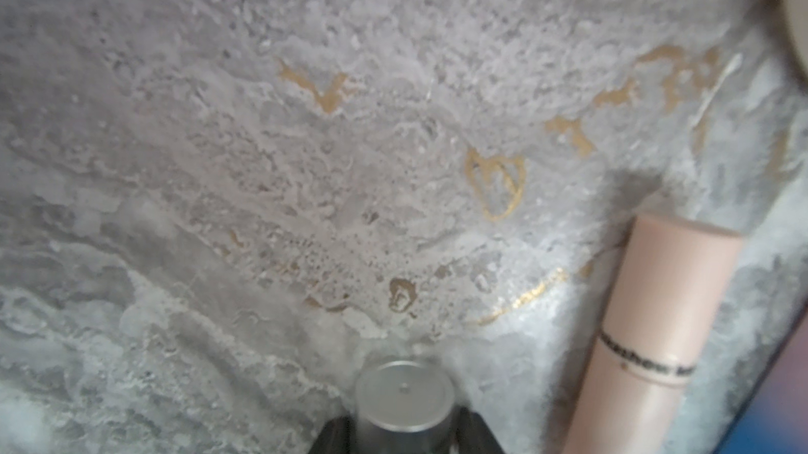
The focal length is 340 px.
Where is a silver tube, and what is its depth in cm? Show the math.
Position in the image: (403, 396)
Endpoints: (355, 446), (449, 448)
Span in pixels = √((449 - 355)² + (448 - 446)²) = 94 px
Real span ≈ 2.3 cm
Distance = focal length × real span / span in pixels = 340 × 2.3 / 94 = 8.3 cm
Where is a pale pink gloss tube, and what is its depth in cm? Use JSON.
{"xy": [682, 256], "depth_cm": 6.6}
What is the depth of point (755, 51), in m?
0.070
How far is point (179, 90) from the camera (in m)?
0.070
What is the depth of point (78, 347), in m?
0.086
